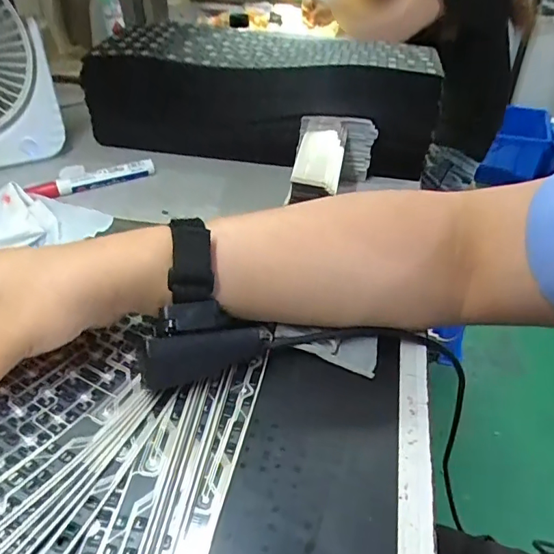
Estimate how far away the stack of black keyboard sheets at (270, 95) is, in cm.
55.3
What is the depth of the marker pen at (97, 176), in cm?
50.2
